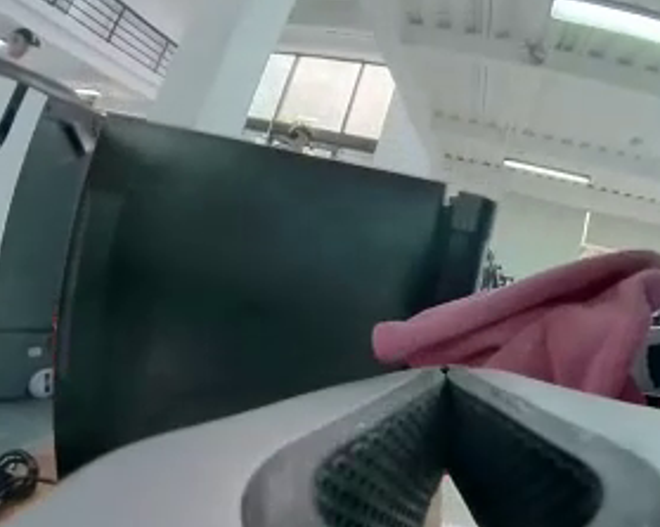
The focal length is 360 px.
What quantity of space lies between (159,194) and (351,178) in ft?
0.57

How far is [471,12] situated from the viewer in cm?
199.4

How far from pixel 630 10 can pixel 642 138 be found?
241.3 cm

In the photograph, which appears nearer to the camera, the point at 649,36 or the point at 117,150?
the point at 117,150

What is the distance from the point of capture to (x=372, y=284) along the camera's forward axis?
0.834ft

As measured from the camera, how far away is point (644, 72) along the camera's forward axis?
1699 mm

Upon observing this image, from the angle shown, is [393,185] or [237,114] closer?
[393,185]

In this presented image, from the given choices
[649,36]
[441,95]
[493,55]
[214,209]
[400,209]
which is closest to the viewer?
[400,209]

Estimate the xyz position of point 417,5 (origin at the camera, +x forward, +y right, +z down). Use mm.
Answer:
(2143, 551, -1890)

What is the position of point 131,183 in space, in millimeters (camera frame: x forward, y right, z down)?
(323, -185, -67)

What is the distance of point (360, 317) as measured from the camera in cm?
25.9

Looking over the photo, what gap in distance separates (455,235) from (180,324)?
0.23 m

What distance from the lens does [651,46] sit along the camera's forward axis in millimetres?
1451

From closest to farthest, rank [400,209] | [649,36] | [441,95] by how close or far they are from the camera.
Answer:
[400,209] < [649,36] < [441,95]

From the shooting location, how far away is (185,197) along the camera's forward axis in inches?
11.86

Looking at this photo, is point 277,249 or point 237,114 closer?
point 277,249

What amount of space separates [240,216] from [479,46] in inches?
107.01

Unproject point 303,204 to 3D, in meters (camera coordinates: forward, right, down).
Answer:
(0.267, -0.020, -0.043)

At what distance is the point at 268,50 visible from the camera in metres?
1.19

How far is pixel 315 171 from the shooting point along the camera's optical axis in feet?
0.86

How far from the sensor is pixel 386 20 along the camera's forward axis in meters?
2.15

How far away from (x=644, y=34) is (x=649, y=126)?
193.8 centimetres

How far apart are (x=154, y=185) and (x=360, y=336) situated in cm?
21.8
